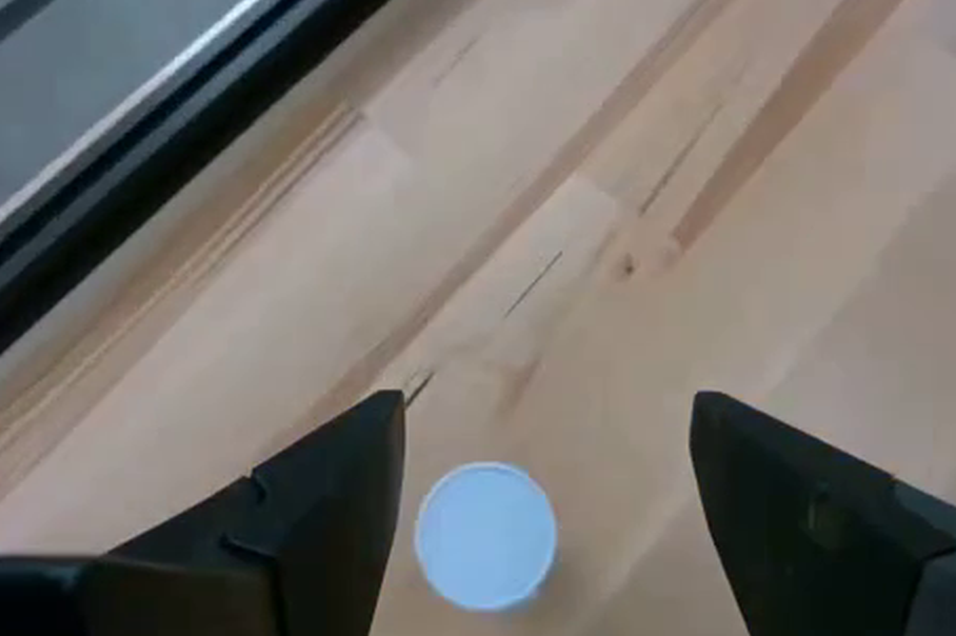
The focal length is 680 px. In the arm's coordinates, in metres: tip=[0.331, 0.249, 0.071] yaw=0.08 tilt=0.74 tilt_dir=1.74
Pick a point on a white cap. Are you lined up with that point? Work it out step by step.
White cap: at (487, 535)
Where the gripper would land, going straight down: (563, 490)
Offset right in the image: about -0.014 m
Offset up in the image: about -0.015 m
Image right, in the arm's axes = (cos(yaw), sin(yaw)) = (cos(0.08), sin(0.08)) = (0.997, 0.080)
Image up, in the arm's axes = (-sin(yaw), cos(yaw)) = (-0.080, 0.997)
Move = offset right * image right + offset up * image up = -0.014 * (0.997, 0.080) + (-0.015) * (-0.080, 0.997) = (-0.013, -0.016) m
Target = tip + move = (0.331, 0.249) + (-0.013, -0.016) = (0.318, 0.233) m
Length of the move = sqrt((-0.013)^2 + (-0.016)^2) = 0.021 m
Lined up (within 0.02 m)? 0.021 >= 0.02, so no
